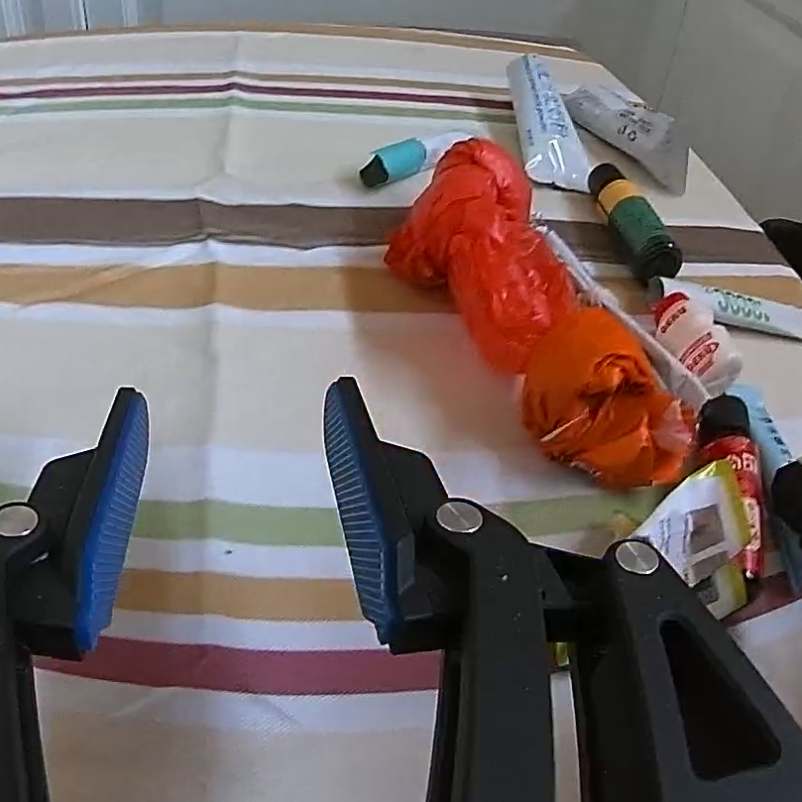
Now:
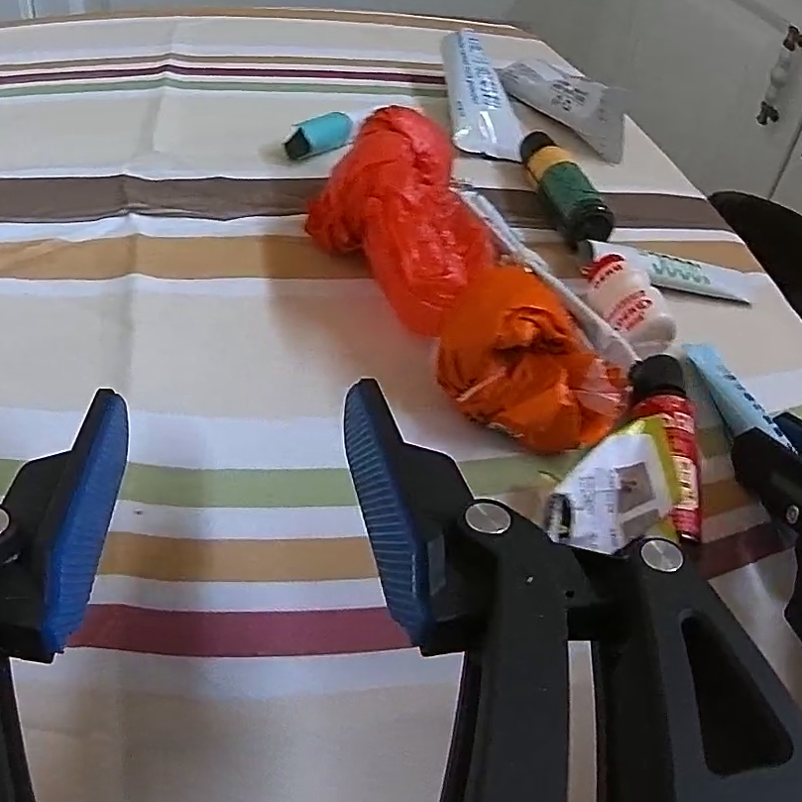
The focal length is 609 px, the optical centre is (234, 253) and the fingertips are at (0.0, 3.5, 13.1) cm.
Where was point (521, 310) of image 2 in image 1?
[610, 356]
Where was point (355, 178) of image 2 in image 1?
[440, 214]
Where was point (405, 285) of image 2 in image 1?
[493, 324]
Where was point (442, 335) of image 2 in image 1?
[526, 374]
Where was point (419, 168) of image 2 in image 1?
[502, 203]
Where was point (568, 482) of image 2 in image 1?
[648, 525]
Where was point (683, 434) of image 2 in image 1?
[749, 475]
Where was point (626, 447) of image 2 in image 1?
[698, 489]
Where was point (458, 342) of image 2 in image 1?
[546, 384]
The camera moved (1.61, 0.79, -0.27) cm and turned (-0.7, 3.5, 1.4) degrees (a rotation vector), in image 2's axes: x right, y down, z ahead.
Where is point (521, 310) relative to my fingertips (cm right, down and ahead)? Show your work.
In image 1: (610, 356)
Lens distortion: too large to triangulate
Estimated depth ≈ 14.4 cm
Right of the camera ≈ 7.4 cm
Down from the camera ≈ 1.5 cm
From the fingertips = (right, down, depth) - fingertips = (7.4, 1.5, 14.4) - (0.0, 3.5, 13.1) = (7.4, -2.0, 1.3) cm
Between the fingers? no
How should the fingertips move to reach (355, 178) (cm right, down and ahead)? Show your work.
In image 1: (440, 214)
Lens distortion: too large to triangulate
Estimated depth ≈ 20.3 cm
Right of the camera = (x - centre x) × depth / focal length = (355 - 234) × 20.3 / 609 = 4.0 cm
Down from the camera = (y - centre y) × depth / focal length = (178 - 253) × 20.3 / 609 = -2.5 cm
From the fingertips = (right, down, depth) - fingertips = (4.0, -2.5, 20.3) - (0.0, 3.5, 13.1) = (4.0, -6.0, 7.2) cm
Between the fingers? no
